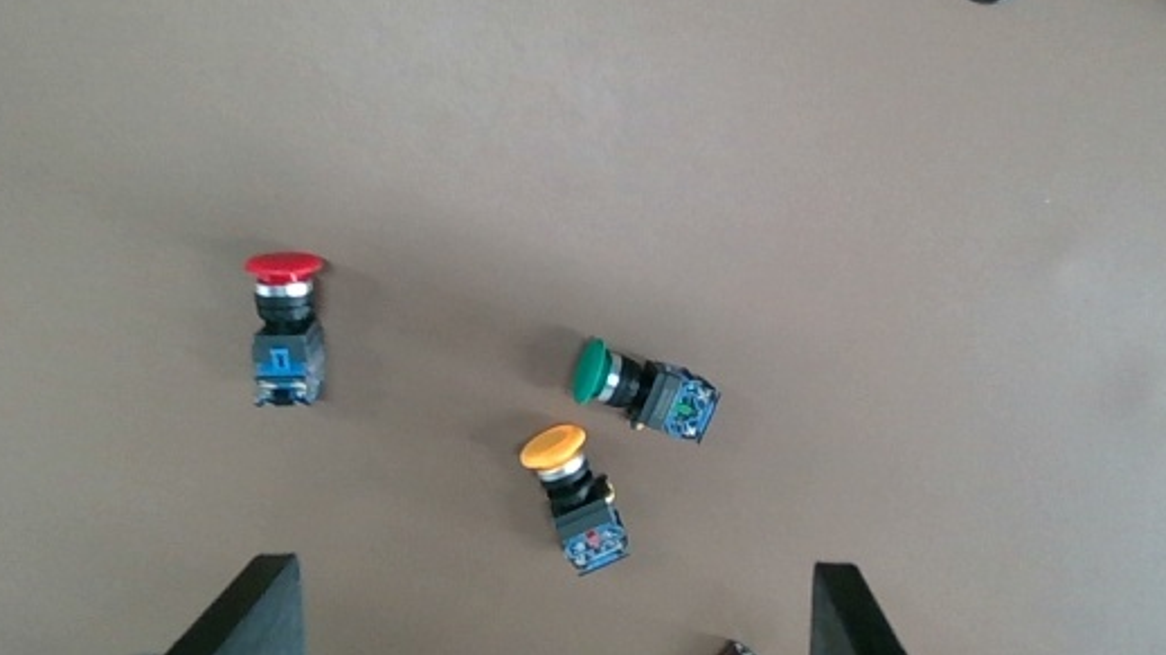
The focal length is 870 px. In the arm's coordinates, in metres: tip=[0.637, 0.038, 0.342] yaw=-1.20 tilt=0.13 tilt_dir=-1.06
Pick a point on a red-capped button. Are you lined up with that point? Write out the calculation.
Red-capped button: pixel (273, 268)
Spot straight below the gripper: (522, 314)
Offset right in the picture ≈ -0.128 m
Offset up in the picture ≈ 0.033 m
Picture right, in the arm's axes = (cos(yaw), sin(yaw)) = (cos(-1.20), sin(-1.20)) = (0.362, -0.932)
Picture up, in the arm's axes = (-sin(yaw), cos(yaw)) = (0.932, 0.362)
Move = offset right * picture right + offset up * picture up = -0.128 * (0.362, -0.932) + 0.033 * (0.932, 0.362) = (-0.016, 0.131) m
Goal = tip + move = (0.637, 0.038) + (-0.016, 0.131) = (0.621, 0.169) m
Length of the move = sqrt((-0.016)^2 + 0.131^2) = 0.132 m
Lined up (within 0.02 m)? 0.132 >= 0.02, so no
